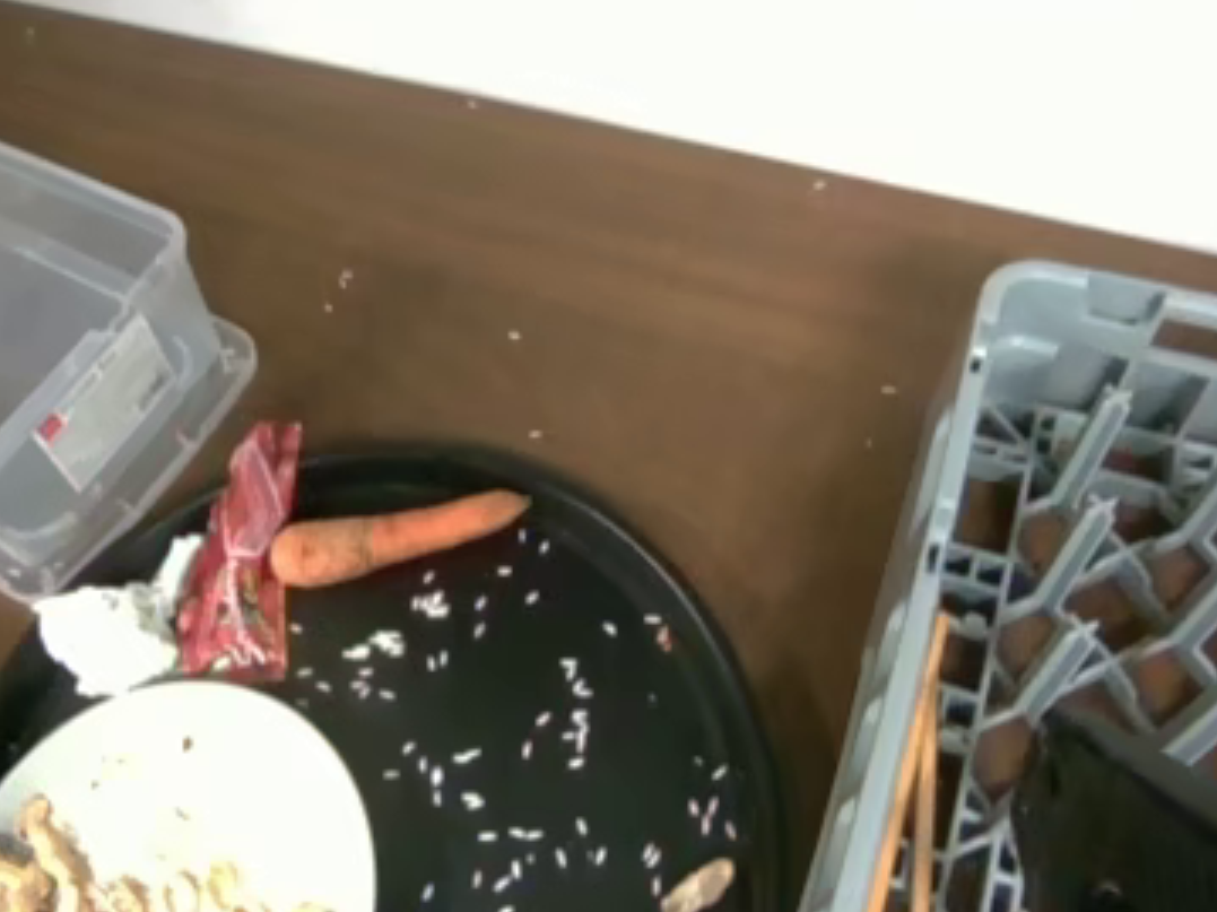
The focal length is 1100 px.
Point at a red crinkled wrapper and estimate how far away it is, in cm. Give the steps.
Pixel: (235, 591)
Edge pixels: (230, 676), (244, 439)
Span in pixels = √((244 − 230)² + (676 − 439)²) = 237 px
True span ≈ 11.6 cm
Depth = focal length × true span / span in pixels = 1100 × 11.6 / 237 = 53.8 cm
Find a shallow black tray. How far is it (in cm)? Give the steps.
Pixel: (672, 744)
Edge pixels: (300, 708), (750, 708)
Span in pixels = 750 − 300 = 450 px
True span ≈ 20.2 cm
Depth = focal length × true span / span in pixels = 1100 × 20.2 / 450 = 49.4 cm
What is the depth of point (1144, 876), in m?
0.077
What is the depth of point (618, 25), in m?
0.660
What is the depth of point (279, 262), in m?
0.689
